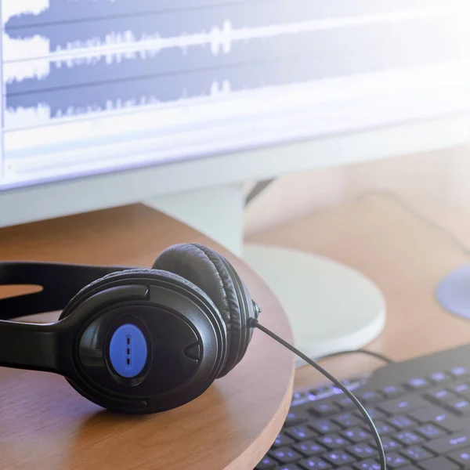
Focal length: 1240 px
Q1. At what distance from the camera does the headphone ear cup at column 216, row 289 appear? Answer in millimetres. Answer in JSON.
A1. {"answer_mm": 783}

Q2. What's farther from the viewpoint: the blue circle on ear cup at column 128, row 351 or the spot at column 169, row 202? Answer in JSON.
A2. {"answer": "spot at column 169, row 202"}

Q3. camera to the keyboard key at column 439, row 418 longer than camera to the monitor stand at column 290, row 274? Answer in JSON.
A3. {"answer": false}

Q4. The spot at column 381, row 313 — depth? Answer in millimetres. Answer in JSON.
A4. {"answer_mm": 1122}

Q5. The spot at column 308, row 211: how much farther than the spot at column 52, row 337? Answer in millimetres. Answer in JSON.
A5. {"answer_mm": 673}

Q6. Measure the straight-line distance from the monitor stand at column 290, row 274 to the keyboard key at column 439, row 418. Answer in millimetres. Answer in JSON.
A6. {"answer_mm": 296}

